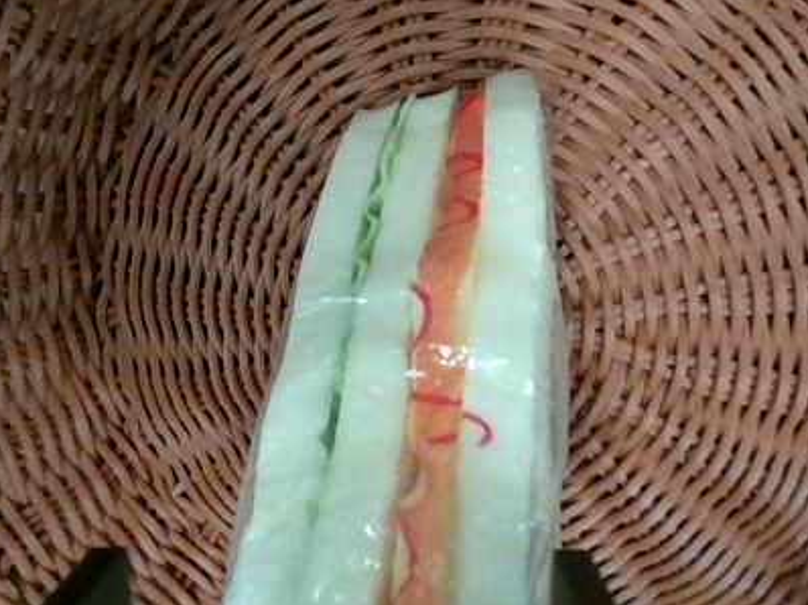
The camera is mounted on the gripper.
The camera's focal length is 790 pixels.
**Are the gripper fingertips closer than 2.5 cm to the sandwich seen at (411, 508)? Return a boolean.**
false

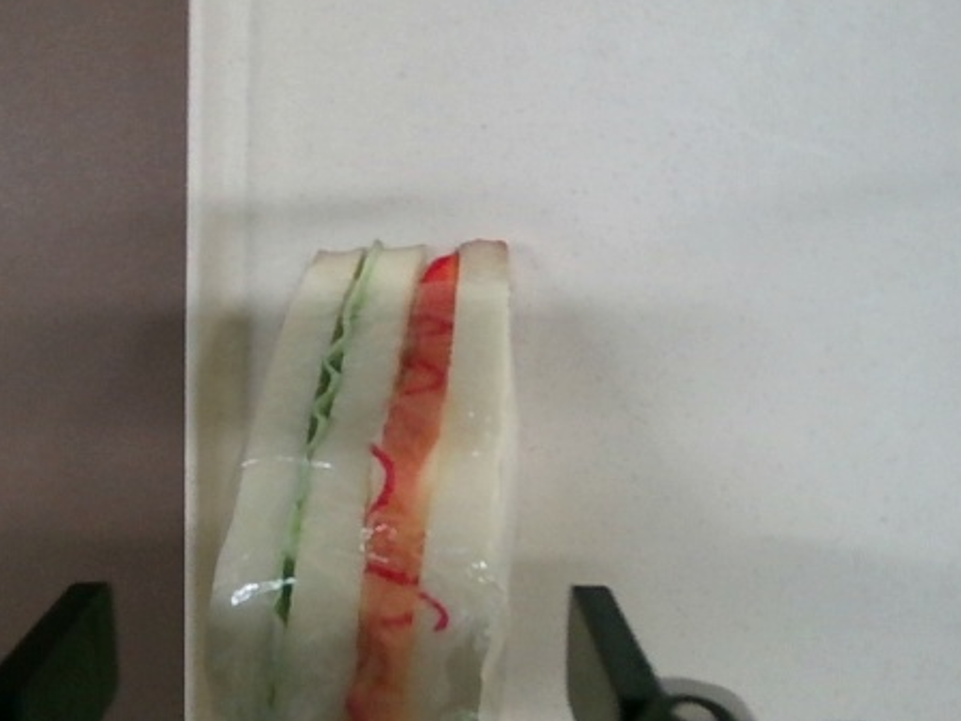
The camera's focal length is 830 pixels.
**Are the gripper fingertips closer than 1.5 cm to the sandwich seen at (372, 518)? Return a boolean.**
false

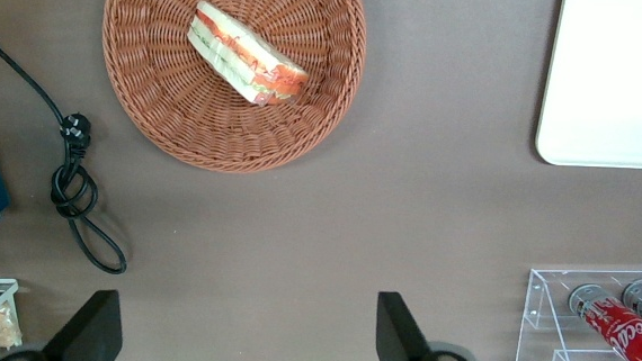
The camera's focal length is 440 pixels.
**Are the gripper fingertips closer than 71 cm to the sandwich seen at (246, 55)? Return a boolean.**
true

